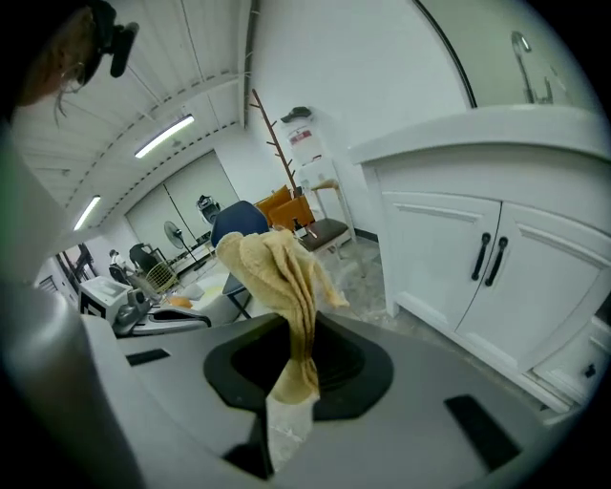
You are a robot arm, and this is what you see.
What's the camera's distance to pixel 184,202?
[A] 316.6 centimeters
[B] 152.8 centimeters
A
Assess if pixel 390,253 is at a larger distance from the camera than the cloth at 278,278.
[A] No
[B] Yes
B
pixel 186,175 vs pixel 272,288, which is further away
[A] pixel 272,288
[B] pixel 186,175
B
